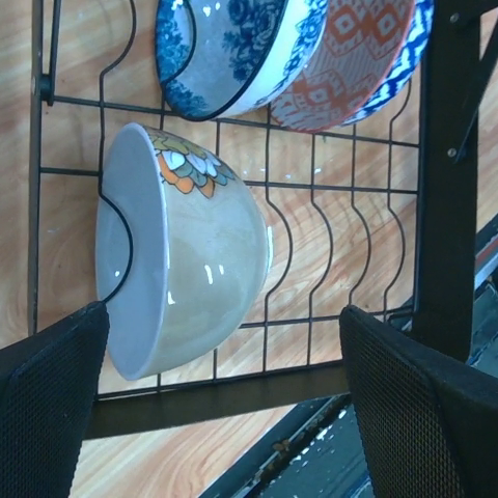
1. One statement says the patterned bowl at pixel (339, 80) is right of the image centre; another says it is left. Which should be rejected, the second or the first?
the second
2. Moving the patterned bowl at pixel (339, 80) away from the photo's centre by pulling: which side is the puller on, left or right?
right
